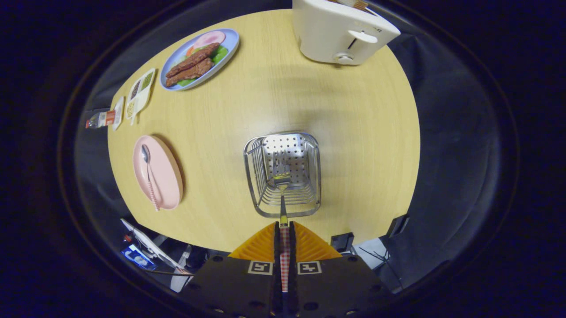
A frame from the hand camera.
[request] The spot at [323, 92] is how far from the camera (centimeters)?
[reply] 20.6
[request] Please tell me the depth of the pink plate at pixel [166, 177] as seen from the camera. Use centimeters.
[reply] 25.0
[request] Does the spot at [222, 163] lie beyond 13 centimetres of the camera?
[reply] yep
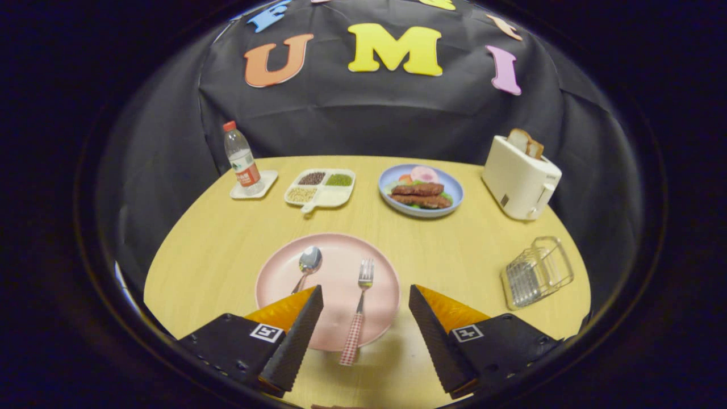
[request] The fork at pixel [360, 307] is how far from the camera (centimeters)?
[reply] 20.7
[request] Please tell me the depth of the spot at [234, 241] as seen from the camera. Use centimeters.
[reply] 29.8
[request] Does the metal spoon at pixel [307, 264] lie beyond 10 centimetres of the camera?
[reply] yep
